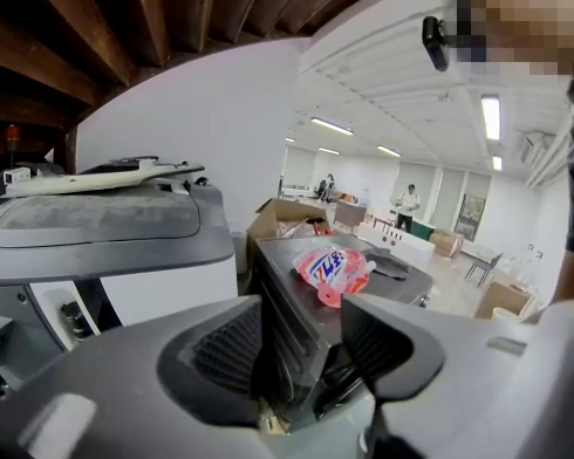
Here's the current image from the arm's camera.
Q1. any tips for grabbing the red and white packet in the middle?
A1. Pinch it gently by a loose edge so the packaging doesn't tear or get crushed.

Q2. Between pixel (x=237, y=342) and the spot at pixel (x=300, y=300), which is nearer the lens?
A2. pixel (x=237, y=342)

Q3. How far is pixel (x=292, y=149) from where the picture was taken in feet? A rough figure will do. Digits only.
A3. 17

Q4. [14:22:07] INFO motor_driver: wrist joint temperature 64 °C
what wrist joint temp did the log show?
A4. The log shows a wrist joint temperature of 64 °C.

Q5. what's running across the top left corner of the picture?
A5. Dark brown wooden beams

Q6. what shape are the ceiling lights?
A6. They're long, thin rectangular strips.

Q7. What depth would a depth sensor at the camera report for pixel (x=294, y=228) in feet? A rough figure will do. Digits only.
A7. 4

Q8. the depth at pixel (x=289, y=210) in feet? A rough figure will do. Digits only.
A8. 4

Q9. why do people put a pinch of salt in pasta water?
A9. It seasons the pasta as it cooks so it doesn't taste bland.

